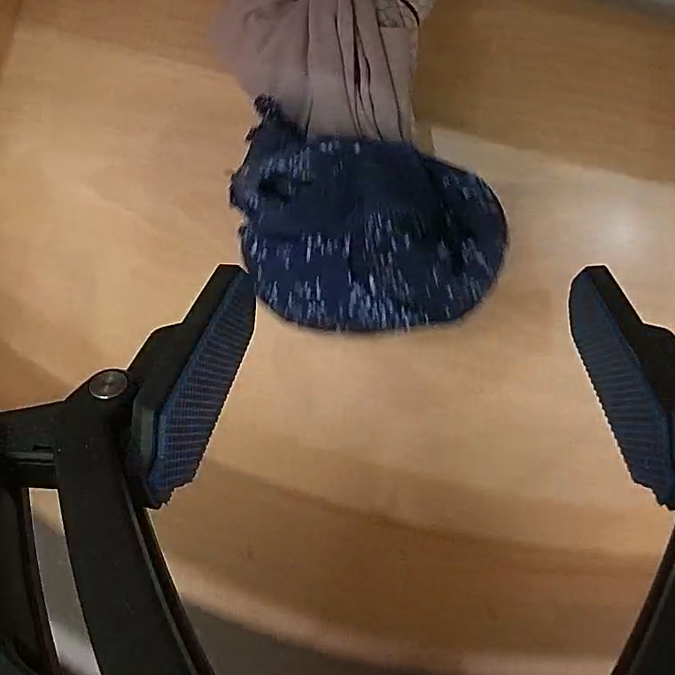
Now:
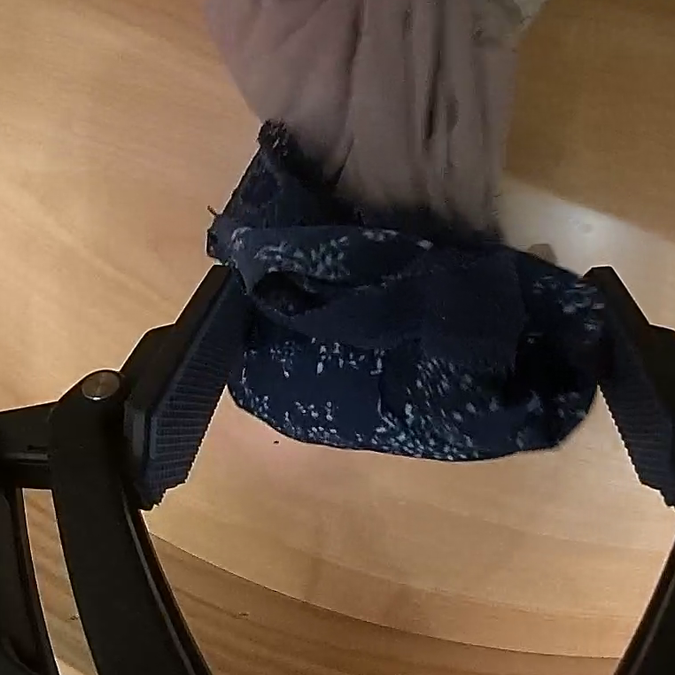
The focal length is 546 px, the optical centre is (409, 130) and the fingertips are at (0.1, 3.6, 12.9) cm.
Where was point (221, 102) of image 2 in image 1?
[229, 100]
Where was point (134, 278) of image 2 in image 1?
[176, 237]
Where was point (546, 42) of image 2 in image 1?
[449, 27]
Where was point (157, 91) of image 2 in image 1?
[182, 98]
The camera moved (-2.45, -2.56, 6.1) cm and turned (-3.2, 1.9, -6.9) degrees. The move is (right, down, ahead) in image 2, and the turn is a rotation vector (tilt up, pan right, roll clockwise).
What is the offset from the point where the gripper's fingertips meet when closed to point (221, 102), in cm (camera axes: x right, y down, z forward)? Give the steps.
Match in image 1: (229, 100)
Lens distortion: small
Corrected for the turn = (229, 100) rotated by (3.2, -1.9, 6.9) degrees = (214, 46)
Shift in y = 46 - 102 = -56 px
Pixels from centre = 46 - 130 = -84 px
Depth = (focal length * move down - pixels from centre * move ahead) / shift = (546 * (-2.56) - (-84) * 6.1) / (-56) = (-1397.76 - (-512.4)) / (-56) = -885.36 / (-56) = 15.8 cm
Right of the camera: about -5.7 cm
Down from the camera: about -0.9 cm
Offset = (right, down, depth) - fingertips = (-5.7, -0.9, 15.8) - (0.1, 3.6, 12.9) = (-5.8, -4.5, 2.9) cm
Between the fingers? no
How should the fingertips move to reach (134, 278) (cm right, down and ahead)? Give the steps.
Match in image 1: (176, 237)
Lens distortion: too large to triangulate
Estimated depth: about 14.7 cm
Right of the camera: about -8.4 cm
Down from the camera: about 4.5 cm
Offset = (right, down, depth) - fingertips = (-8.4, 4.5, 14.7) - (0.1, 3.6, 12.9) = (-8.5, 0.9, 1.8) cm
Between the fingers? no
